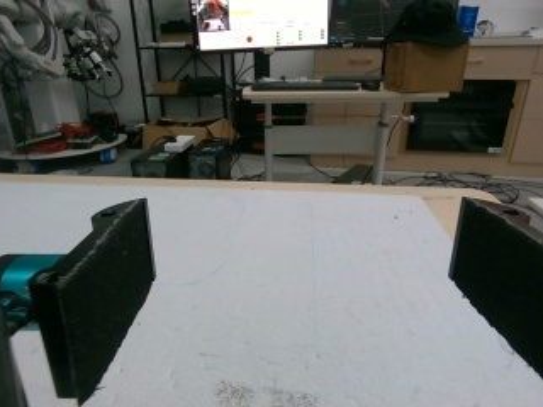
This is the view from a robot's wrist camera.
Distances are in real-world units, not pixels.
Any idea how far the spot at pixel 421,384 is from the spot at pixel 251,273?
Answer:
153 millimeters
Any idea how far the spot at pixel 491,163 is from the spot at pixel 257,29?
Answer:
1996 millimeters
Any idea how far the spot at pixel 440,390 is from the spot at pixel 352,117?
Answer:
2623 millimeters
